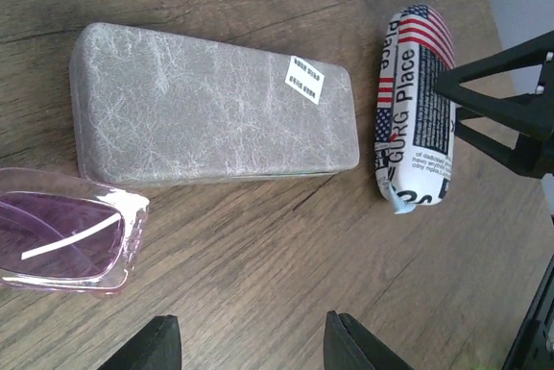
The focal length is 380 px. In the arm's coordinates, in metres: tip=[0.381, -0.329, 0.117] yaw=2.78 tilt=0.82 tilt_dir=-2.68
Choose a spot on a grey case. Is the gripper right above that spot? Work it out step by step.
Grey case: at (173, 110)
Going straight down, the gripper lands at: (124, 295)
Offset right in the picture ≈ 0.007 m
Offset up in the picture ≈ 0.082 m
Picture right, in the arm's axes = (cos(yaw), sin(yaw)) = (cos(2.78), sin(2.78)) = (-0.935, 0.354)
Picture up, in the arm's axes = (-sin(yaw), cos(yaw)) = (-0.354, -0.935)
Move = offset right × picture right + offset up × picture up = 0.007 × (-0.935, 0.354) + 0.082 × (-0.354, -0.935) = (-0.036, -0.074) m
Goal = tip + move = (0.381, -0.329) + (-0.036, -0.074) = (0.345, -0.403) m
Distance to move = √((-0.036)² + (-0.074)²) = 0.082 m
Lined up (within 0.02 m)? 0.082 ≥ 0.02, so no
